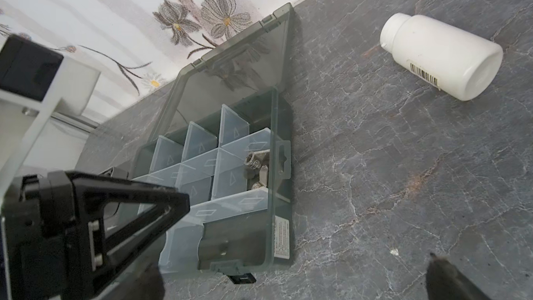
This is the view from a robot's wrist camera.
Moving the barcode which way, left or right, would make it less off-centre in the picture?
left
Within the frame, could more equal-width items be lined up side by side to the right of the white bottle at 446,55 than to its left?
no
